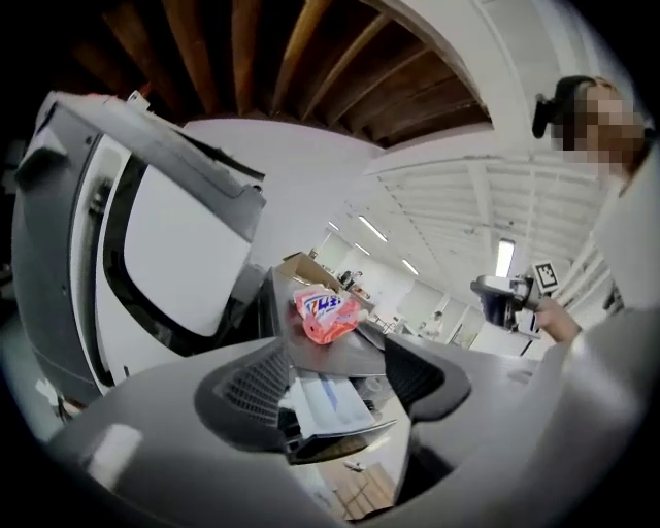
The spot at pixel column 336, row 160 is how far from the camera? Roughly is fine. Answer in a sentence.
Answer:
That's 145cm.
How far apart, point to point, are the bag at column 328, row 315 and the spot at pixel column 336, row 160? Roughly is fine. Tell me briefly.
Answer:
Roughly 161cm in a straight line.
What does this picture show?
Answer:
A wide-angle view past two dark gripper fingers shows a red and pink package on a grey surface in a bright white room, with a person at the right holding a handheld device.
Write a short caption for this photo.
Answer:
A gripper faces a shiny red package in a bright indoor workspace.
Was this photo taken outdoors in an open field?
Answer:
No, it was taken indoors.
